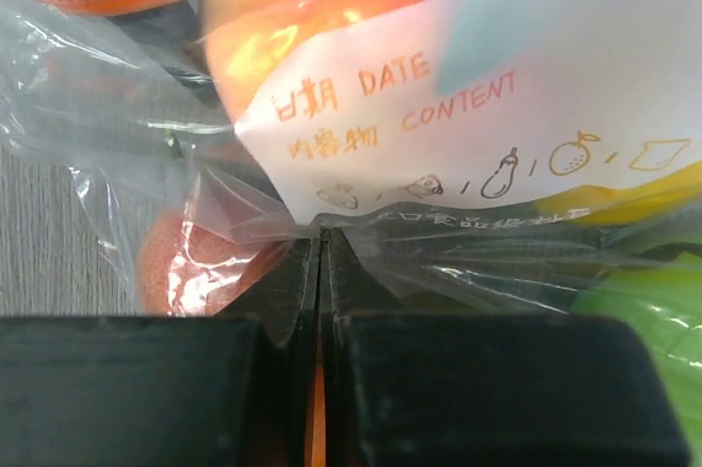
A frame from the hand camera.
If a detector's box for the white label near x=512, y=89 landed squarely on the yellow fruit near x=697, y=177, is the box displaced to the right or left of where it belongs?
Right.
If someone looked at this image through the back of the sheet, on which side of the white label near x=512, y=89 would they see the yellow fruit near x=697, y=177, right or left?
Left.
